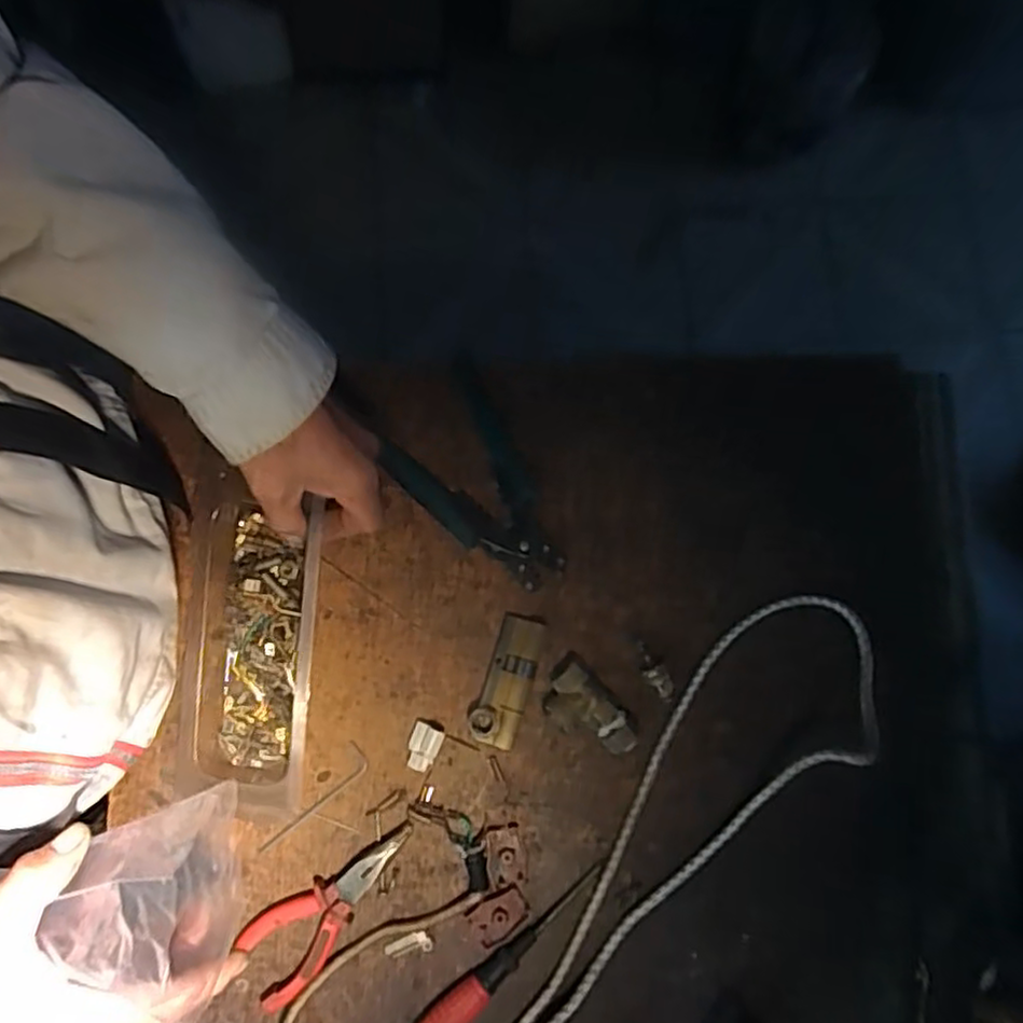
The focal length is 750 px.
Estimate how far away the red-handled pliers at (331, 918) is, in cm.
49.3
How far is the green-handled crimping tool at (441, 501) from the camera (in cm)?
53.4
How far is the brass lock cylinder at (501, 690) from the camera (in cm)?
51.1
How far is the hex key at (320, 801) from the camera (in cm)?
51.2
